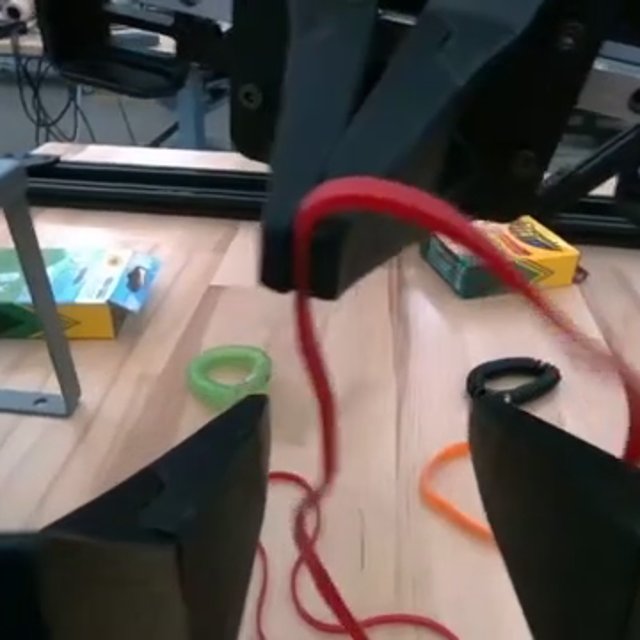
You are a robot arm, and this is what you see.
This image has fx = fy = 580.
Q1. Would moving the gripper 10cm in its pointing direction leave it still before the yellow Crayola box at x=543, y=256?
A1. yes

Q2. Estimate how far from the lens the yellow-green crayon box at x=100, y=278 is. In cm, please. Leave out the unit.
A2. 37.6

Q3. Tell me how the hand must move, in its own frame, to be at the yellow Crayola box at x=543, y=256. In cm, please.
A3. 15.1 to the right, 4.1 down and 31.7 forward

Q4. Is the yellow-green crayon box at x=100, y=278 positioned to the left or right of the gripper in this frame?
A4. left

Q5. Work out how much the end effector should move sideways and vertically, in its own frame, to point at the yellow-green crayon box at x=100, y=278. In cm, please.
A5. 15.6 to the left and 4.4 down

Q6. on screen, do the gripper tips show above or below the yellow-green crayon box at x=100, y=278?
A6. below

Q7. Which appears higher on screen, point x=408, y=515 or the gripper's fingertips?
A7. the gripper's fingertips

